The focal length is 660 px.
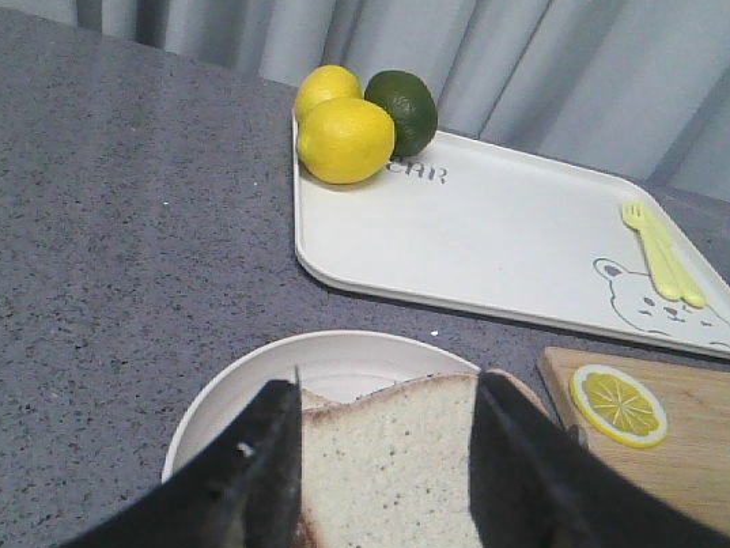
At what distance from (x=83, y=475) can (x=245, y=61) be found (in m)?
0.491

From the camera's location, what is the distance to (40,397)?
0.296 m

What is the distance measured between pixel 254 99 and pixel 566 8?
308 mm

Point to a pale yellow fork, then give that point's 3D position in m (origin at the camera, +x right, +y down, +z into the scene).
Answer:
(657, 249), at (0.259, -0.022, 0.587)

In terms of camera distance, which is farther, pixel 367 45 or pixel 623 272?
pixel 367 45

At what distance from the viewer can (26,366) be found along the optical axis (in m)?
0.306

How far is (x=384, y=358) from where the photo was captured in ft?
1.157

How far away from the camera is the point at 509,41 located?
2.111 ft

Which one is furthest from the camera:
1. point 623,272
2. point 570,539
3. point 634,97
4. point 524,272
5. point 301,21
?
point 634,97

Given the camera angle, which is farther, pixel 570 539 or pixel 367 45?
pixel 367 45

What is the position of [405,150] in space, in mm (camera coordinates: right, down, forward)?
(35, -105, 563)

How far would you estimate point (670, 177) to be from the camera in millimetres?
810

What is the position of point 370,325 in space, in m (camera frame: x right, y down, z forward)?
(0.003, 0.031, 0.400)

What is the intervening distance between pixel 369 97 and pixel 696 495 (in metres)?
0.377

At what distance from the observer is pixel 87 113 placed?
0.492 metres

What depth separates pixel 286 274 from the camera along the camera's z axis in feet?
1.361

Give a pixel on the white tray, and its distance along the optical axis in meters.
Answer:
(492, 233), 0.530 meters

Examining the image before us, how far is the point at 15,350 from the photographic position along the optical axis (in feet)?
1.023

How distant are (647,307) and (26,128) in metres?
0.464
